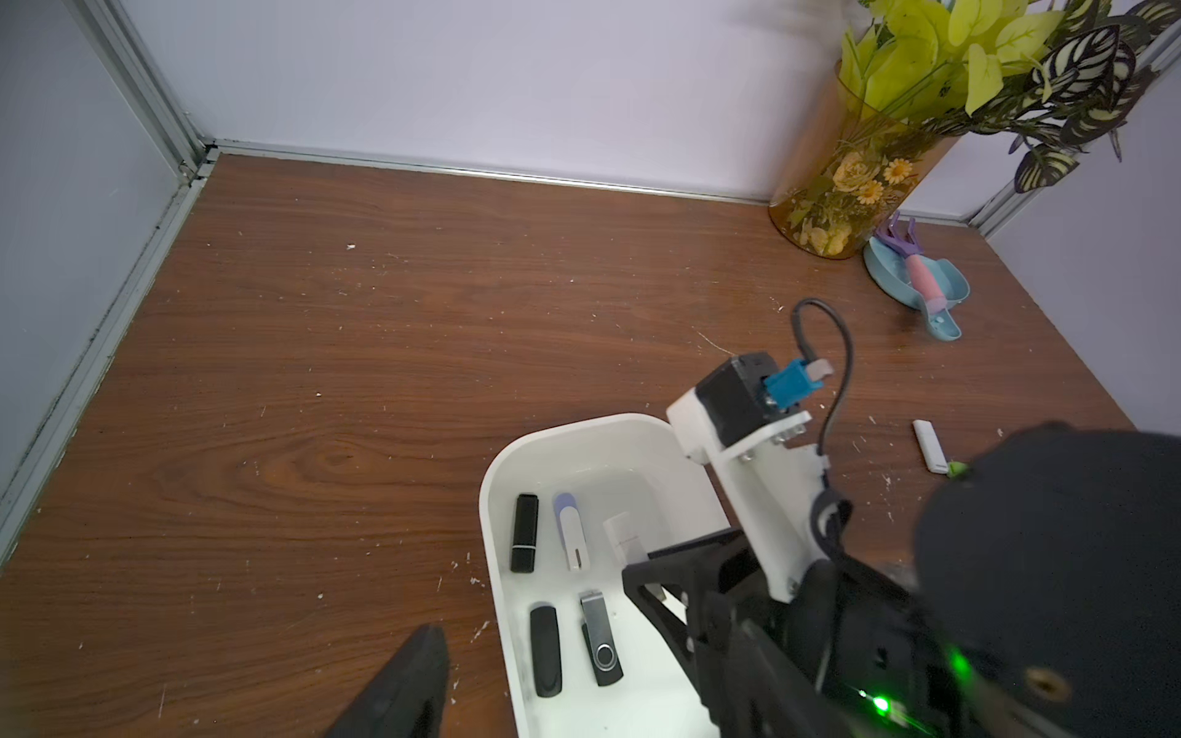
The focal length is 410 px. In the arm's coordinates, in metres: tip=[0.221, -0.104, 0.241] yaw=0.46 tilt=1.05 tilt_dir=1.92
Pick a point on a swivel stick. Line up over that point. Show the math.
Swivel stick: pixel (600, 639)
Spot straight below the gripper: (526, 658)
Error right in the image: about 0.050 m
Error up in the image: about 0.011 m
Image right, in the arm's axes = (cos(yaw), sin(yaw)) = (cos(0.46), sin(0.46)) = (0.896, 0.444)
Image up, in the arm's axes = (-sin(yaw), cos(yaw)) = (-0.444, 0.896)
Move = error right * image right + error up * image up = 0.050 * (0.896, 0.444) + 0.011 * (-0.444, 0.896) = (0.040, 0.032) m
Target = tip + move = (0.221, -0.104) + (0.040, 0.032) = (0.261, -0.072) m
Distance to move = sqrt(0.040^2 + 0.032^2) = 0.051 m
Lined up before the move (within 0.02 m)? 0.051 >= 0.02, so no
